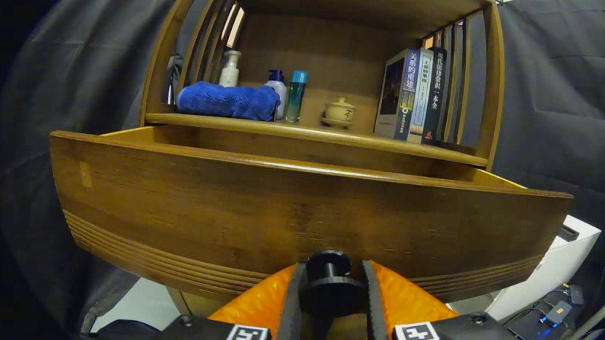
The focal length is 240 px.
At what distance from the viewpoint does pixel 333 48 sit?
614 mm

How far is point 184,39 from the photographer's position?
35.65 inches

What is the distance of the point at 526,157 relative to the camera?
2.703 ft

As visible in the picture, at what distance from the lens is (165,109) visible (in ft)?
1.122

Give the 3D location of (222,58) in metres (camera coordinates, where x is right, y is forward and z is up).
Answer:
(-0.228, 0.542, 0.339)

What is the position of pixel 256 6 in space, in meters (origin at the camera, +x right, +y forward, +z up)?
(-0.160, 0.517, 0.550)

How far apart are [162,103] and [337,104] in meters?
0.431

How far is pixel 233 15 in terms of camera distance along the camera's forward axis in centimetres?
48.7

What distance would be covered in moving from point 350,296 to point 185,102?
0.408 m

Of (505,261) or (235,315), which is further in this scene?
(505,261)

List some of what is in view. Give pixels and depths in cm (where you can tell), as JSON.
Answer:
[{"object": "folded blue towel", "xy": [227, 100], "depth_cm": 37.5}, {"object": "slim teal bottle", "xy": [296, 95], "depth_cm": 59.9}, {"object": "small lidded ceramic jar", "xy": [339, 113], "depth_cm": 59.0}, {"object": "wooden drawer", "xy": [270, 206], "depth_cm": 13.8}, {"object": "white pump bottle", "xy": [229, 69], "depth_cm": 53.9}, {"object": "white box", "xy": [554, 261]}]

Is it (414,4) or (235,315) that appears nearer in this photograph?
(235,315)

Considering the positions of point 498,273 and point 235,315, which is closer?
point 235,315

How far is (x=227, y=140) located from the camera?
39.6cm

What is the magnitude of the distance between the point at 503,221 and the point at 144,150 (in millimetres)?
280

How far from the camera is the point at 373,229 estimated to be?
13.9 cm

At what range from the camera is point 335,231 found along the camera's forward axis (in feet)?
0.460
